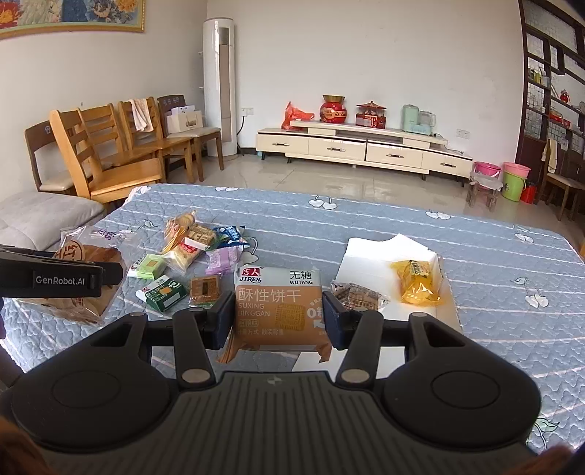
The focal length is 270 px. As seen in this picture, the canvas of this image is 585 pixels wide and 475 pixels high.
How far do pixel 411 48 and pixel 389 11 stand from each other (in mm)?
434

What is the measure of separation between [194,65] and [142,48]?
752 millimetres

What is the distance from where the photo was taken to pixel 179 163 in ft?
8.318

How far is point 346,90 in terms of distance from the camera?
2.342m

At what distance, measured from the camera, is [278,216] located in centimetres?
58.1

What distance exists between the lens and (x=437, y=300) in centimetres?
31.1

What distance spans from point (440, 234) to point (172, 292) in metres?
0.520

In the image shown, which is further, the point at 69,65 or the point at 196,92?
the point at 196,92

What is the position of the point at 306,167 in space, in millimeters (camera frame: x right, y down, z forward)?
(294, -589, 2524)

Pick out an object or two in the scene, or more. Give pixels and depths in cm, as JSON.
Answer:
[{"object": "quilted cover", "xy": [494, 256], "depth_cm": 42.8}]

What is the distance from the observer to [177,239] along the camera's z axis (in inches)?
17.10

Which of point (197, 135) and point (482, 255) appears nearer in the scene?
point (482, 255)

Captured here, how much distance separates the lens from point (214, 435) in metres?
0.042

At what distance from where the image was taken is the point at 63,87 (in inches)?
49.20

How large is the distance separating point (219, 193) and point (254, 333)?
0.616m

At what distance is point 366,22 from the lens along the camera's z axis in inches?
76.74

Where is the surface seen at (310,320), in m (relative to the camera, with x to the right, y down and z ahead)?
(0.016, 0.039, 0.115)

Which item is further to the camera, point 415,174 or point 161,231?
point 415,174
